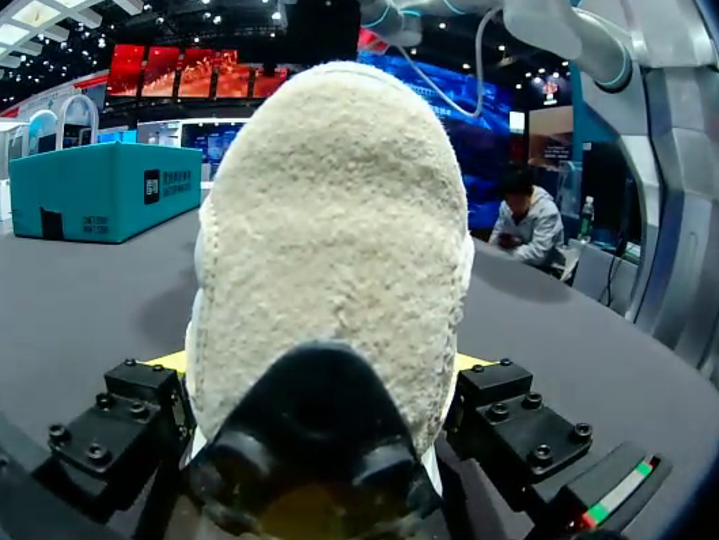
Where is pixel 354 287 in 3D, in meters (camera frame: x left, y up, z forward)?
(0.001, -0.003, 0.056)

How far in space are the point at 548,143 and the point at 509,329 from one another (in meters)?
4.671

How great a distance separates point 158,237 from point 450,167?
0.417 meters

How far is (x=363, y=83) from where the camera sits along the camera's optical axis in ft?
0.191

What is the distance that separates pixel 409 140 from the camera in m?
0.060

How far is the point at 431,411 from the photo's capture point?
0.200 ft

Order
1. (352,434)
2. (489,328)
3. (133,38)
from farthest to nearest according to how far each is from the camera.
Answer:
(133,38) > (489,328) > (352,434)

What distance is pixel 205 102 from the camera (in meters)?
3.697

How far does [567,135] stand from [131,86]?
7198mm

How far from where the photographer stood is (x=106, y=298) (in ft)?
0.549

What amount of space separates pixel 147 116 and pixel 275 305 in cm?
552.5

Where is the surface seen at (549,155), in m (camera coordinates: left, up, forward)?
(-2.931, 1.622, 3.397)

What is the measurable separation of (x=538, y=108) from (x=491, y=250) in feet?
15.677

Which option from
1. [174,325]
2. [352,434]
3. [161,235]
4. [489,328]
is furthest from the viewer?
[161,235]

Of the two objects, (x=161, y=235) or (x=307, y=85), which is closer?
(x=307, y=85)

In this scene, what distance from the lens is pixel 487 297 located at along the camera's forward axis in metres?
0.267

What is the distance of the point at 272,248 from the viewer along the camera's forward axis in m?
0.056

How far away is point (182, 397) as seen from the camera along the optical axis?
0.066 m

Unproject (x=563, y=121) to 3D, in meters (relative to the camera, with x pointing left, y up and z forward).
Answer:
(-3.133, 2.085, 3.063)

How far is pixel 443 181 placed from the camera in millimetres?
64

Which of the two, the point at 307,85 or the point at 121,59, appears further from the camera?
the point at 121,59

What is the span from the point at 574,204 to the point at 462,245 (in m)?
2.582

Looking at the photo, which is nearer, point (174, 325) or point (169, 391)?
point (169, 391)
